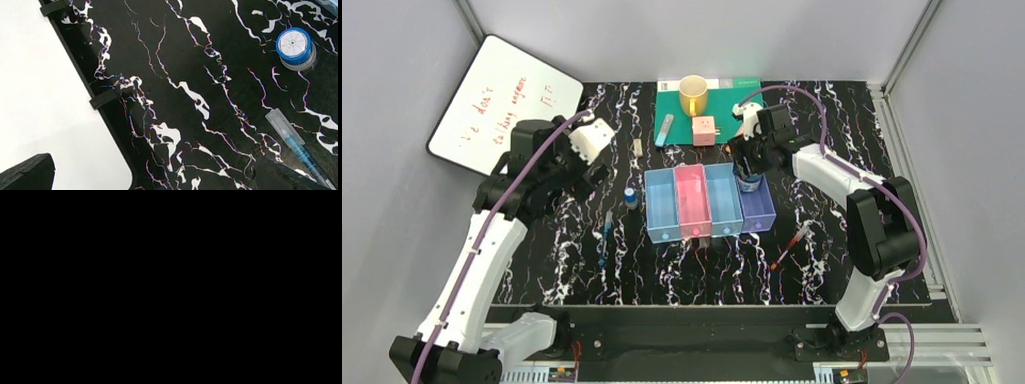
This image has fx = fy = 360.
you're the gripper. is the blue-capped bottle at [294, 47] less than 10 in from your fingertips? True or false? True.
